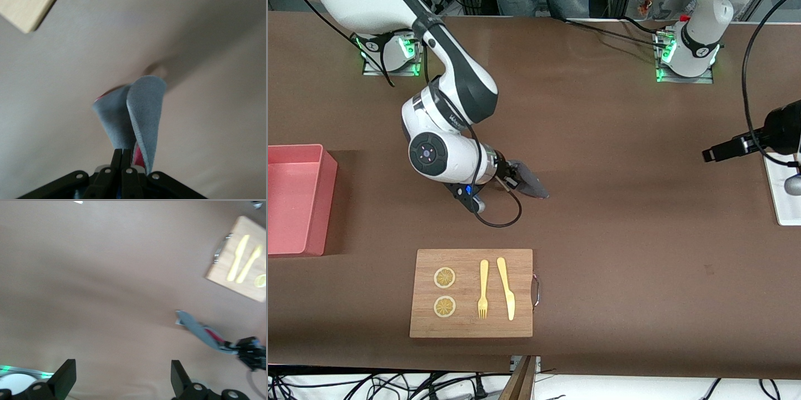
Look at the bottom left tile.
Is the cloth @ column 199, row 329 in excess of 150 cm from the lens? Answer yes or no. No.
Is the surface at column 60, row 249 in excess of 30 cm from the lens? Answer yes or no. Yes.
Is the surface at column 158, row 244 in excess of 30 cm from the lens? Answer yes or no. Yes.
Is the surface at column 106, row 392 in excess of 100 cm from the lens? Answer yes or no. No.
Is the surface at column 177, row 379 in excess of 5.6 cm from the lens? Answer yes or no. Yes.
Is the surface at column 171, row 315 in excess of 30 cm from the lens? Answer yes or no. Yes.
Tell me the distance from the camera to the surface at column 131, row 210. 48.5 cm or so.
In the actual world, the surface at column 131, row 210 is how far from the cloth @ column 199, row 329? approx 48.9 cm
